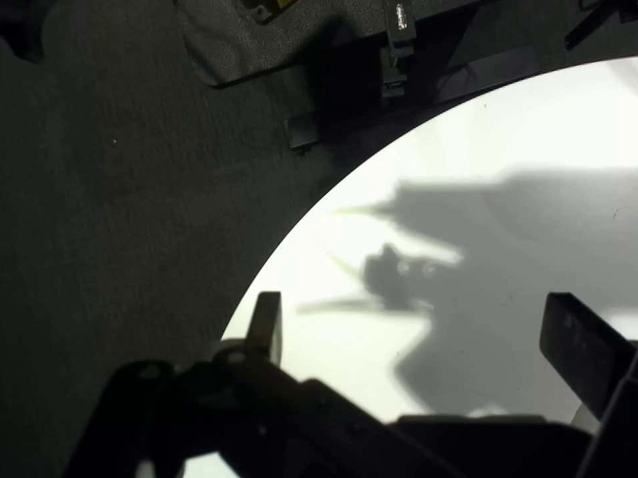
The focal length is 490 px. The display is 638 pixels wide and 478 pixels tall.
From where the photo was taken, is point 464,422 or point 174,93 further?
point 174,93

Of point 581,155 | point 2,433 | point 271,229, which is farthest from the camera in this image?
point 2,433

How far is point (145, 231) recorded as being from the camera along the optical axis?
1.312 meters

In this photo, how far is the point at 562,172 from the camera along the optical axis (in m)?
0.485

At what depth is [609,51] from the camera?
1179 mm

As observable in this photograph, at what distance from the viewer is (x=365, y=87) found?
1234 millimetres

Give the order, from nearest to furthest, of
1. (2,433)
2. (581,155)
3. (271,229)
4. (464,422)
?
(464,422) → (581,155) → (271,229) → (2,433)

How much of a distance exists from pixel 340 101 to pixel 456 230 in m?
0.824

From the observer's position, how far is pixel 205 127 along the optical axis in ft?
4.198

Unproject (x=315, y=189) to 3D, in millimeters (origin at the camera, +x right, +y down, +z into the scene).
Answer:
(-10, -128, 1263)

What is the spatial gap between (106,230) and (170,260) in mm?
193

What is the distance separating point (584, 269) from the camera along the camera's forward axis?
0.483 meters

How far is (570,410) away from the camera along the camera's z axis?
1.599ft

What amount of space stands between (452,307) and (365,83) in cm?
86.9

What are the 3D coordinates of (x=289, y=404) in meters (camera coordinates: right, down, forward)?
(-0.006, 0.031, 0.091)

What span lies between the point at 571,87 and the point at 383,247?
0.798 ft

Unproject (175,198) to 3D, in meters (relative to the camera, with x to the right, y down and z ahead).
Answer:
(-0.382, -0.107, 1.299)

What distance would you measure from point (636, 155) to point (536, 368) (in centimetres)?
23.2

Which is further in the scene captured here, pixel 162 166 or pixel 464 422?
pixel 162 166

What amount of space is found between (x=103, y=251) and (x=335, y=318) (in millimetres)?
1014

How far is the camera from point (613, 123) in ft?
1.570

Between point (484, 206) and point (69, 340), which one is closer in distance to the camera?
point (484, 206)

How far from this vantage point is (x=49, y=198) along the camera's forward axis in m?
1.331
